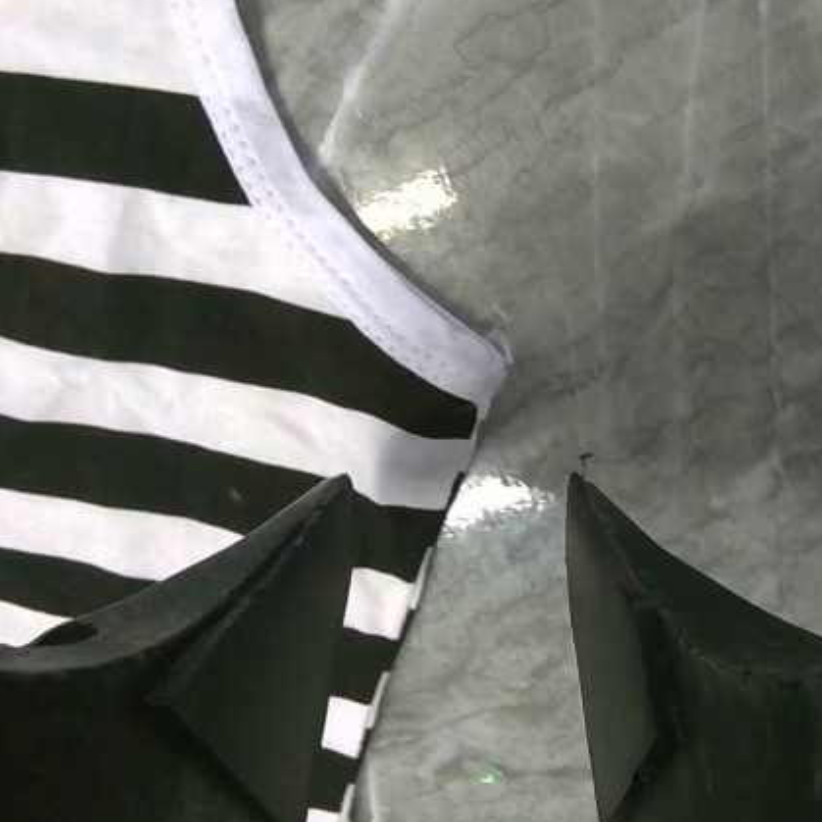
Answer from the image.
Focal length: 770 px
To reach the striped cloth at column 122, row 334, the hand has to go left.
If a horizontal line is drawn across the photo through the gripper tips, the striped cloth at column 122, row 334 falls above it.
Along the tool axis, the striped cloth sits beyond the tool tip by 1.6 inches.
